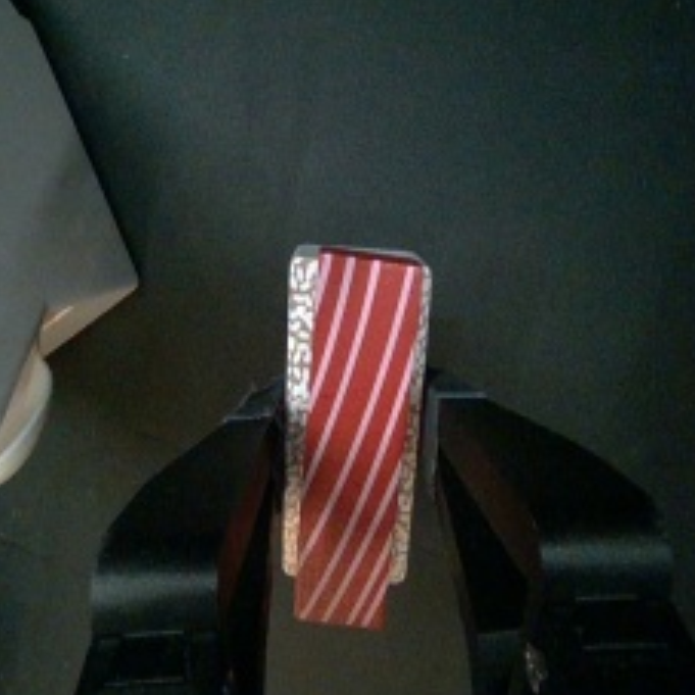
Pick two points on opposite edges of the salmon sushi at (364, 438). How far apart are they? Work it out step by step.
Real size ≈ 3.3 cm
Endpoints: (290, 435), (418, 441)
Size in the image = √((418 - 290)² + (441 - 435)²) = 128 px
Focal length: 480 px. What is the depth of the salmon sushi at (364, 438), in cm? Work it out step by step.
Depth = focal length × real size / size in the image = 480 × 3.3 / 128 = 12.4 cm
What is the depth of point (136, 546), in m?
0.074
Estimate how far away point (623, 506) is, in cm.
7.4
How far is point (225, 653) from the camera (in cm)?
7.5
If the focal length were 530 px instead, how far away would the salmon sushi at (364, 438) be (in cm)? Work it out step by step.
Depth = focal length × real size / size in the image = 530 × 3.3 / 128 = 13.7 cm
